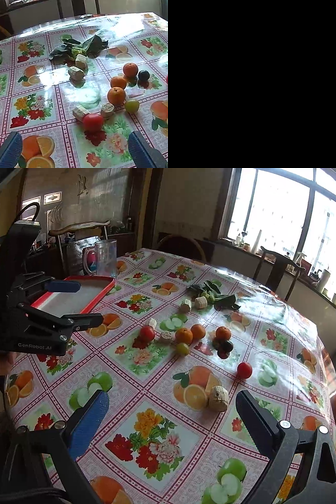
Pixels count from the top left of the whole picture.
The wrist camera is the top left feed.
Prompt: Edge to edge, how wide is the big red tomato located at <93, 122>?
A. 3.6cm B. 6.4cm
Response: A. 3.6cm

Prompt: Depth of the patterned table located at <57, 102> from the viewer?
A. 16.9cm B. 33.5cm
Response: B. 33.5cm

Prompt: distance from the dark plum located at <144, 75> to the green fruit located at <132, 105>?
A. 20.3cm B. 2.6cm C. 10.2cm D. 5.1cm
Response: C. 10.2cm

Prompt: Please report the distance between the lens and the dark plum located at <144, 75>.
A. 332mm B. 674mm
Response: A. 332mm

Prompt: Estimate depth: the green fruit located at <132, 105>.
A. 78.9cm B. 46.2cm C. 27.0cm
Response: C. 27.0cm

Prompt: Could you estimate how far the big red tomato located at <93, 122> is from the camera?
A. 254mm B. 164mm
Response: A. 254mm

